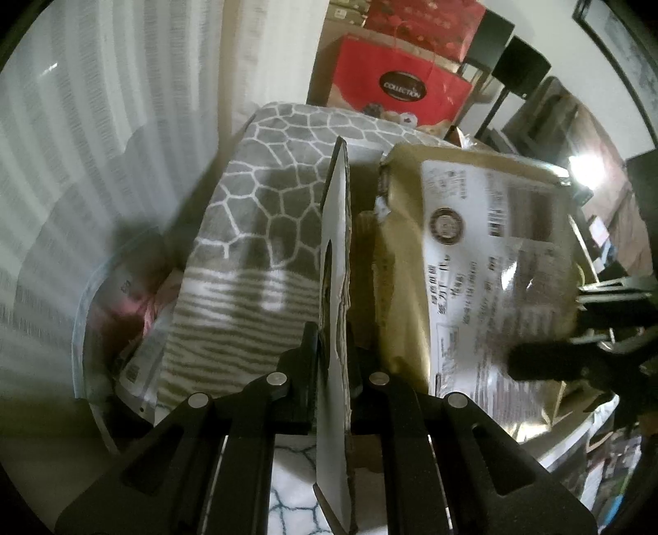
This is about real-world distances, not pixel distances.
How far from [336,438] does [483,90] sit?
1.230 metres

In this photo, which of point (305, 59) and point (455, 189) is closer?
point (455, 189)

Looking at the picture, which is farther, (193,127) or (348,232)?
(193,127)

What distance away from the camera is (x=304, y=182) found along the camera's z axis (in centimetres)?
19.4

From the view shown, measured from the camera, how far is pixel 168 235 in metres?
0.366

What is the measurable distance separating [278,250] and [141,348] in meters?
0.359

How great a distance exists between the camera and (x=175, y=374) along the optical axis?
10.9 cm

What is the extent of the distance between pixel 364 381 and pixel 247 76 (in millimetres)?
309

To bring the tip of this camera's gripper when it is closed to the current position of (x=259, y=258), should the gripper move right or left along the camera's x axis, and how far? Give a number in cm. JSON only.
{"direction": "left", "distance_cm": 4.1}

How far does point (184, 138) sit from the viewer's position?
0.869 ft

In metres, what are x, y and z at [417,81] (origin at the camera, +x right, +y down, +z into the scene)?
(0.209, -0.423, 0.443)

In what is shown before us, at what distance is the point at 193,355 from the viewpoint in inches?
4.61

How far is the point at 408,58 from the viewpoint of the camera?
393mm

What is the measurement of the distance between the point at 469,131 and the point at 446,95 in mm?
620

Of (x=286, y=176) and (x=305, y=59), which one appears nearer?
(x=286, y=176)

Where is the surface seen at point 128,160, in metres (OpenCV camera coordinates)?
(-0.237, -0.125, 0.214)

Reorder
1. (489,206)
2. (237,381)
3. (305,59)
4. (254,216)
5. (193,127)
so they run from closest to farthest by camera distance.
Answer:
(489,206), (237,381), (254,216), (193,127), (305,59)

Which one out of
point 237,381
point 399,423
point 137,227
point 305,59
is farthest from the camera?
point 305,59

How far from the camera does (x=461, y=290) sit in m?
0.091

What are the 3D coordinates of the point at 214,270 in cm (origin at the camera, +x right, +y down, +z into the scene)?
(-6.8, 0.3, 14.5)

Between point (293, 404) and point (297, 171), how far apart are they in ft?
0.581

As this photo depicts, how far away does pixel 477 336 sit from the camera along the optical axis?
8.9cm

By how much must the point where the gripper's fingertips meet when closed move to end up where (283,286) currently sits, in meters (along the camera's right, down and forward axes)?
(-0.025, -0.023, 0.018)

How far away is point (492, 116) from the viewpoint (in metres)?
0.724

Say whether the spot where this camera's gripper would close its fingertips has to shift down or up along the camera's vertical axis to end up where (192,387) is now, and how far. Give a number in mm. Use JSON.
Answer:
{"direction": "down", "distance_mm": 29}

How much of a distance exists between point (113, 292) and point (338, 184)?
38.9 centimetres

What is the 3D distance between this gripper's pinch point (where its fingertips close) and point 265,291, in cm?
4.3
